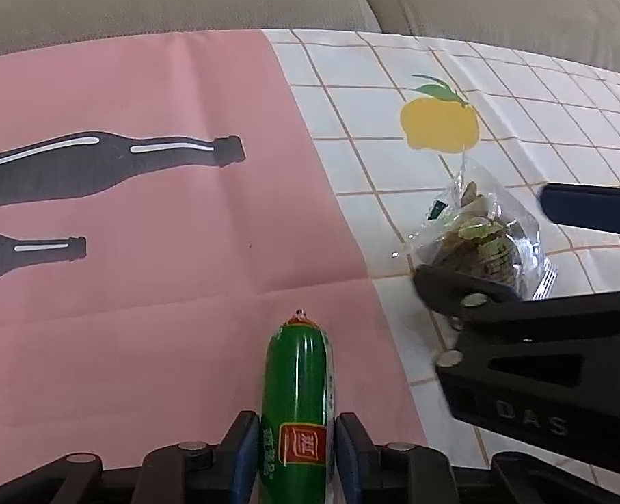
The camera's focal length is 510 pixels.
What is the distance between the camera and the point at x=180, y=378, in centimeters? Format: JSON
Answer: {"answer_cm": 16.9}
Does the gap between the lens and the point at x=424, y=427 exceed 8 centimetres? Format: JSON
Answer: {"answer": true}
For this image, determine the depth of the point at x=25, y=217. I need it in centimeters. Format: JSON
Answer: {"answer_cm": 19.7}
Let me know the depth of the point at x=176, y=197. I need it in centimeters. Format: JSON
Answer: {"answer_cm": 21.8}
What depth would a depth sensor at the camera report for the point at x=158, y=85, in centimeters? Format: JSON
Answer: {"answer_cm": 26.6}
